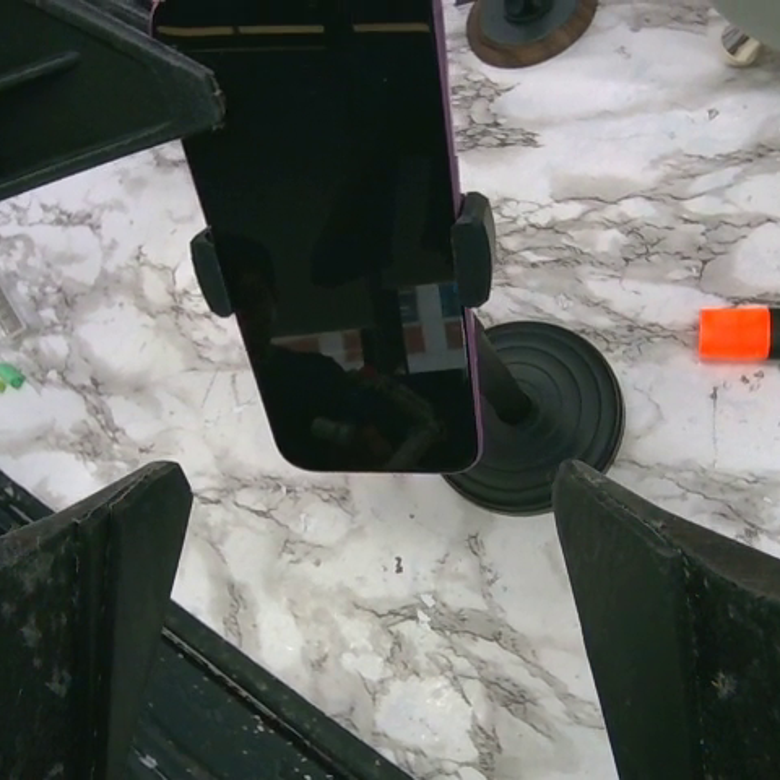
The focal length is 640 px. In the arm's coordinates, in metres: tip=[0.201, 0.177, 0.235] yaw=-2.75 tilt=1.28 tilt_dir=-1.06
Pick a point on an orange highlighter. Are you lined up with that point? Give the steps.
Orange highlighter: at (749, 333)
Where the gripper would land if it went straight down: (540, 575)
Offset right in the picture ≈ 0.121 m
Offset up in the picture ≈ 0.109 m
Picture right, in the arm's axes = (cos(yaw), sin(yaw)) = (cos(-2.75), sin(-2.75)) = (-0.924, -0.382)
Picture up, in the arm's axes = (-sin(yaw), cos(yaw)) = (0.382, -0.924)
Move = offset right × picture right + offset up × picture up = 0.121 × (-0.924, -0.382) + 0.109 × (0.382, -0.924) = (-0.070, -0.147) m
New position = tip + move = (0.201, 0.177) + (-0.070, -0.147) = (0.131, 0.030) m
Distance to move = √((-0.070)² + (-0.147)²) = 0.163 m
Lined up (within 0.02 m)? 0.163 ≥ 0.02, so no
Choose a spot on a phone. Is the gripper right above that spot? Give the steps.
Phone: at (324, 177)
Where the gripper would land if it went straight down: (540, 575)
Offset right in the picture ≈ -0.003 m
Offset up in the picture ≈ 0.072 m
Picture right, in the arm's axes = (cos(yaw), sin(yaw)) = (cos(-2.75), sin(-2.75)) = (-0.924, -0.382)
Picture up, in the arm's axes = (-sin(yaw), cos(yaw)) = (0.382, -0.924)
Move = offset right × picture right + offset up × picture up = -0.003 × (-0.924, -0.382) + 0.072 × (0.382, -0.924) = (0.030, -0.065) m
New position = tip + move = (0.201, 0.177) + (0.030, -0.065) = (0.231, 0.112) m
Distance to move = √(0.030² + (-0.065)²) = 0.072 m
Lined up (within 0.02 m)? 0.072 ≥ 0.02, so no
